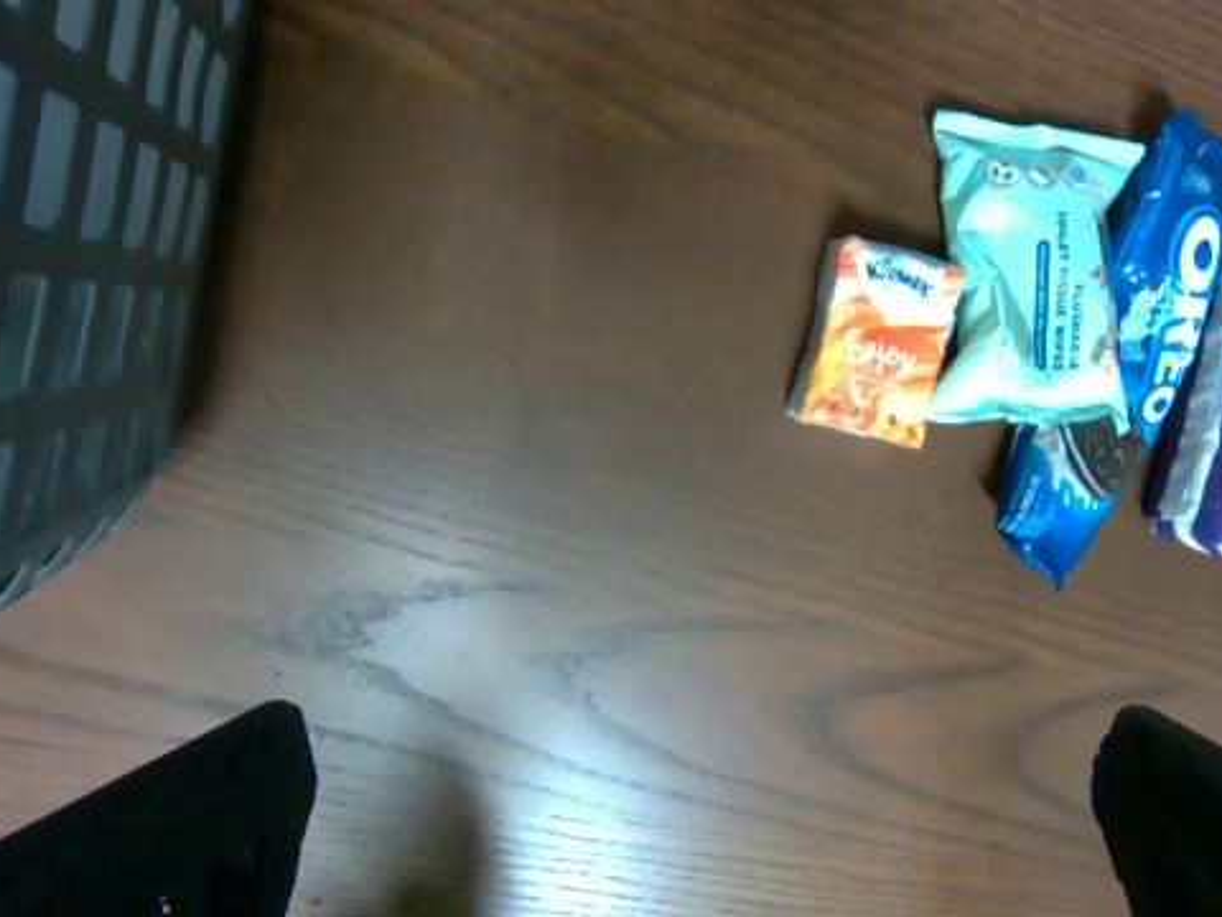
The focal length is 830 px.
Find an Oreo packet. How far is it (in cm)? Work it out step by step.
Location: (1075, 459)
Endpoints: (1030, 564), (1219, 137)
Span in the image = sqrt((1219 - 1030)^2 + (564 - 137)^2) = 467 px
Actual span: about 18.7 cm
Distance from the camera = focal length * actual span / span in the image = 830 * 18.7 / 467 = 33.2 cm
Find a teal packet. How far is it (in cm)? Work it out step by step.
Location: (1034, 177)
Endpoints: (1026, 422), (1039, 124)
Span in the image = sqrt((1039 - 1026)^2 + (422 - 124)^2) = 298 px
Actual span: about 11.8 cm
Distance from the camera = focal length * actual span / span in the image = 830 * 11.8 / 298 = 32.9 cm
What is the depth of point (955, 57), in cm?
33.4
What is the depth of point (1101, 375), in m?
0.318
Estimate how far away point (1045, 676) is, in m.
0.379
